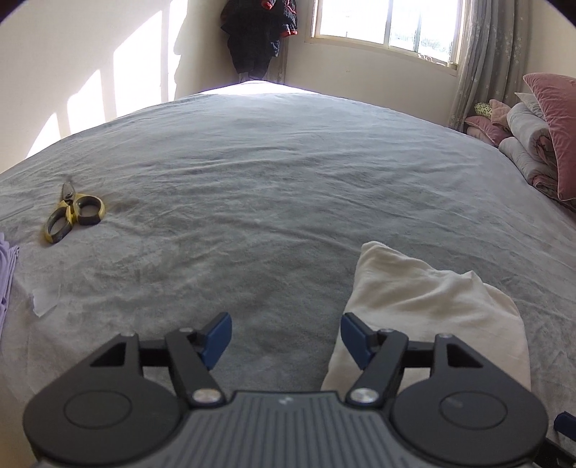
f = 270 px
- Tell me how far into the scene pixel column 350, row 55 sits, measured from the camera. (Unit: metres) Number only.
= 1.913
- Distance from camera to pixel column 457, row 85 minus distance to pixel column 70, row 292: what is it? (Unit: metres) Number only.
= 1.468
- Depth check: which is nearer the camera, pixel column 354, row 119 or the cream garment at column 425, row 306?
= cream garment at column 425, row 306
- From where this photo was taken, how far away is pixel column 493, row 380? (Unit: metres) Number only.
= 0.051
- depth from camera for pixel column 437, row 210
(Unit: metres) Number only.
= 0.371
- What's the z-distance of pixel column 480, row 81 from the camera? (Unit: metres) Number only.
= 1.486
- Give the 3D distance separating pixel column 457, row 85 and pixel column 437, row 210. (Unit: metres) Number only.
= 2.290
